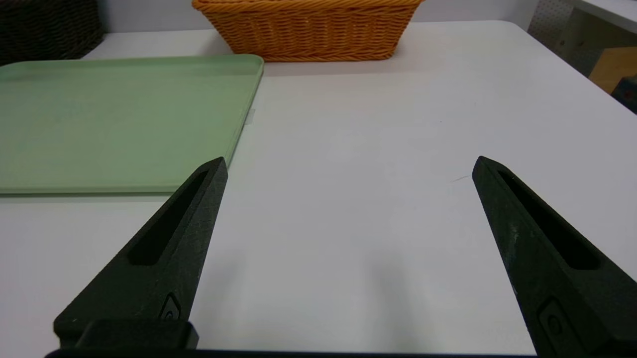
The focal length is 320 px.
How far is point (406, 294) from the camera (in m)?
0.20
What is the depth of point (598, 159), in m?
0.28
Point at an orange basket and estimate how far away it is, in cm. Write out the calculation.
Position in the image: (284, 30)
Endpoints: (218, 30), (403, 30)
Apparent size = 403 − 218 = 185 px
True size ≈ 24.0 cm
Distance from the camera = focal length × true size ÷ apparent size = 320 × 24.0 ÷ 185 = 41.5 cm
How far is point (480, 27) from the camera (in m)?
0.54
